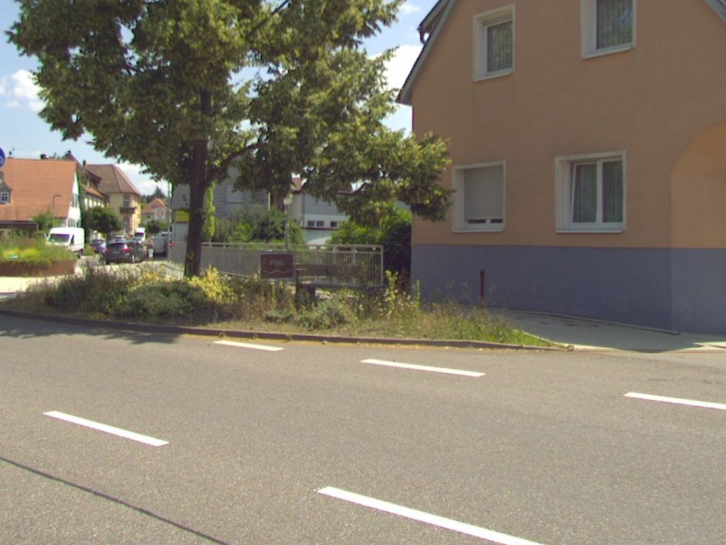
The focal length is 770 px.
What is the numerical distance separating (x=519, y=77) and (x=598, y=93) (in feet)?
6.21

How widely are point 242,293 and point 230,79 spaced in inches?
137

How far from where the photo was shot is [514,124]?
53.6 feet

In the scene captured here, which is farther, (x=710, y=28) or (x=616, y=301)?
(x=616, y=301)

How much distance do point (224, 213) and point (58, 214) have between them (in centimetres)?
2408

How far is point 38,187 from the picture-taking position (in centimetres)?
7434

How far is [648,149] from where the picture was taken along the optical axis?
46.6 feet

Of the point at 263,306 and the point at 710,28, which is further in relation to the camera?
the point at 710,28

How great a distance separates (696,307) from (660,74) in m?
4.03

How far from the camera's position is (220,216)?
58.9 meters

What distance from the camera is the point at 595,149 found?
15.0 metres

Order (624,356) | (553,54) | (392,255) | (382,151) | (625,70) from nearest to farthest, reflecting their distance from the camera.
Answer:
(624,356), (382,151), (625,70), (553,54), (392,255)

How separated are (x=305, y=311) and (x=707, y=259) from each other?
713 centimetres

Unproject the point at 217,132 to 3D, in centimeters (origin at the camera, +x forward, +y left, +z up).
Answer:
(1254, 245, 227)

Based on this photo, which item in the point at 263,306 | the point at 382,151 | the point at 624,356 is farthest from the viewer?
the point at 382,151

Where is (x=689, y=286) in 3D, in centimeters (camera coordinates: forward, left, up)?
(1400, -561, -20)

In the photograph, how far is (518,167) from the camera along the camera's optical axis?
53.4 feet

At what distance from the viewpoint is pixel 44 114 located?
1551 centimetres

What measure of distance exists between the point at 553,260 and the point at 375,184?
4.49 meters

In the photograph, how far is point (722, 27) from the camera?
1319 cm

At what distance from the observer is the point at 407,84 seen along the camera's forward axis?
1838 cm

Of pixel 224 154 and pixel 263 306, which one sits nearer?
pixel 263 306

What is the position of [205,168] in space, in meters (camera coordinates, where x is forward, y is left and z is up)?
(15.08, 3.17, 2.02)
